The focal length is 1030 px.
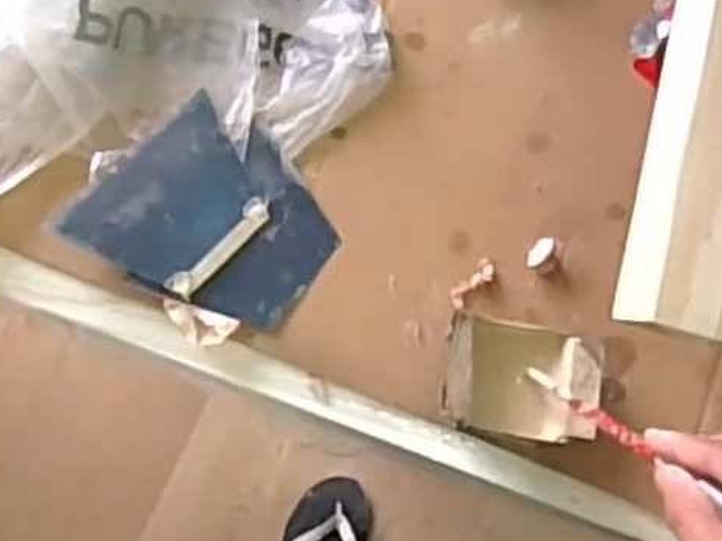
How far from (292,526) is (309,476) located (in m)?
0.069

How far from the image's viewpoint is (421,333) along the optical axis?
2.276 feet

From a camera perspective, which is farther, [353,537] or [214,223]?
[353,537]

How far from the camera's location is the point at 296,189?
27.62 inches

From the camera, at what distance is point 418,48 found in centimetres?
73.0

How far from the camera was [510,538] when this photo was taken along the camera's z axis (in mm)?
1414

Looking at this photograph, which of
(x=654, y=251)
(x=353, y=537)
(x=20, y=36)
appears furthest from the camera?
(x=353, y=537)

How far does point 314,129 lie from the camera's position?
709 millimetres

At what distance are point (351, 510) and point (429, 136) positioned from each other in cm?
81.9

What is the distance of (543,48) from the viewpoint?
737 mm

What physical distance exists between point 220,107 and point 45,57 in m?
0.125

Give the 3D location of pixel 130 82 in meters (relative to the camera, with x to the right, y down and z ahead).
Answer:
(-0.162, -0.132, 0.703)

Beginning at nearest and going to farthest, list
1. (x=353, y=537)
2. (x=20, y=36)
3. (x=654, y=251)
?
(x=654, y=251) → (x=20, y=36) → (x=353, y=537)

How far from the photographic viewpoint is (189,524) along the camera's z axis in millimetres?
1400

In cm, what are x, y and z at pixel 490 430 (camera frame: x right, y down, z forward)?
(8.2, 10.2, 68.7)

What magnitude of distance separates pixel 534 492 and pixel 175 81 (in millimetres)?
366

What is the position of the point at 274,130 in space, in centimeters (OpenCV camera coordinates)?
(-6.0, -9.7, 70.5)

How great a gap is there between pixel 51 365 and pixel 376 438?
0.852 m

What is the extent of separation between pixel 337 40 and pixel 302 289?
0.176 meters

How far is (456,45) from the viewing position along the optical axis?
0.734 meters

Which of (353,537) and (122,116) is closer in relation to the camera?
(122,116)

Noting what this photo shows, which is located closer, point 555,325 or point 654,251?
point 654,251

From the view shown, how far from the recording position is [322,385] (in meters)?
0.688
